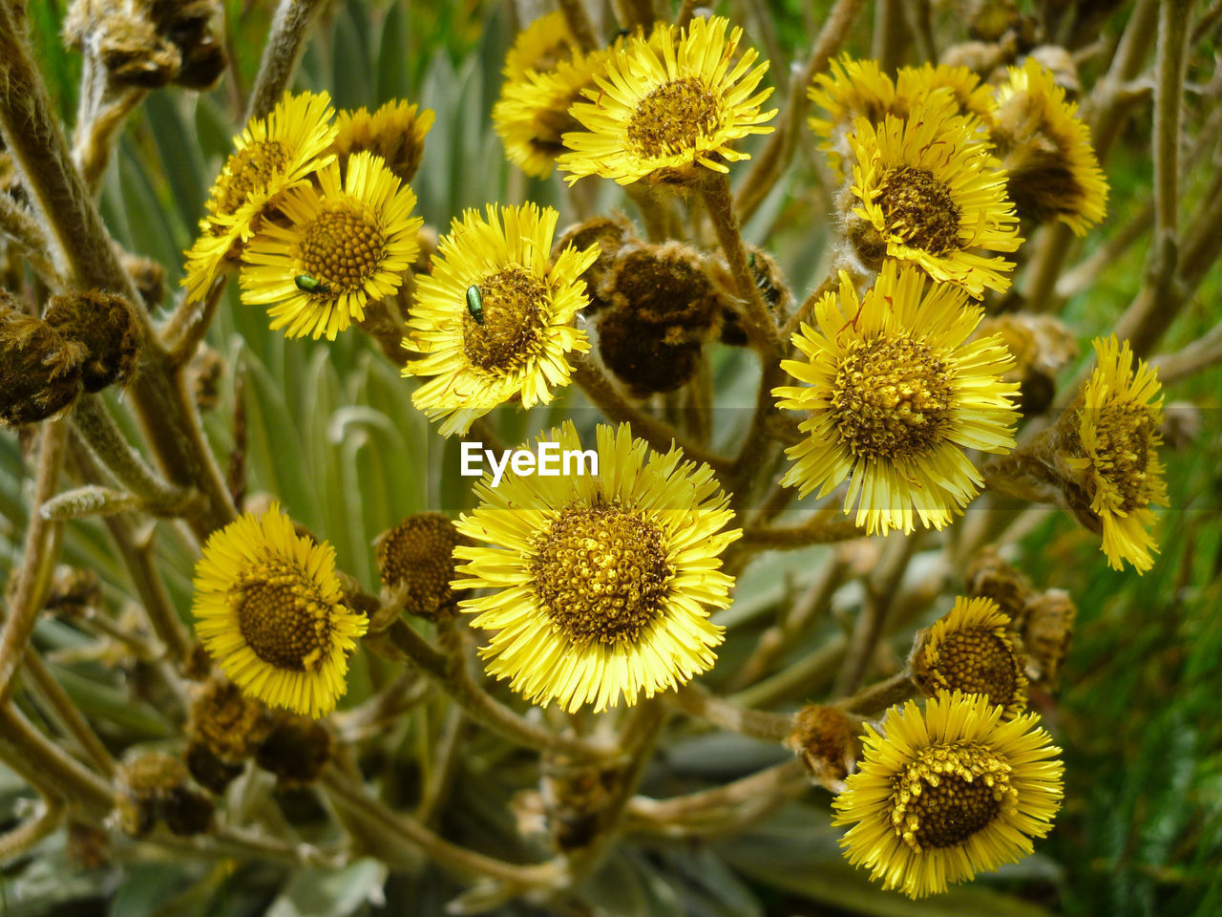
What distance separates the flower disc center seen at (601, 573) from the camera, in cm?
About 19.1 centimetres.
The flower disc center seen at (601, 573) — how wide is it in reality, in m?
About 0.018 metres.
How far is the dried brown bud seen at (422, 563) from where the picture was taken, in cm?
About 20.4 centimetres.
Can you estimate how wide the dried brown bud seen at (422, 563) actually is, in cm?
About 1.3 centimetres.
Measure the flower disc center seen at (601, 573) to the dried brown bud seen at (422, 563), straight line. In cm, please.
About 2.6 centimetres.
